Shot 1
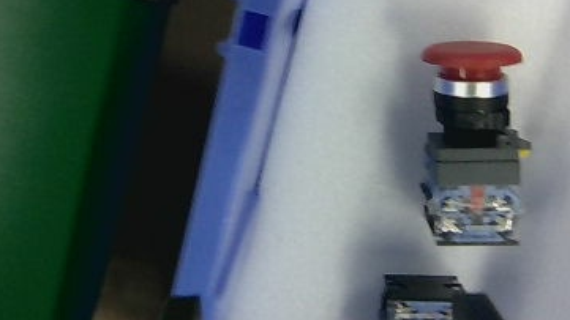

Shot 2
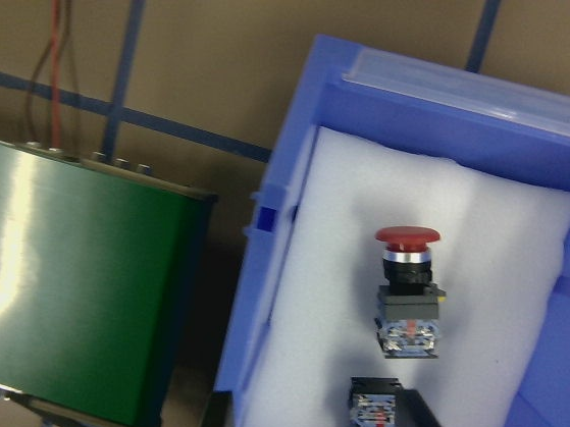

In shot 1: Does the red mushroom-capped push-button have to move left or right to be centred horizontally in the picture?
Left.

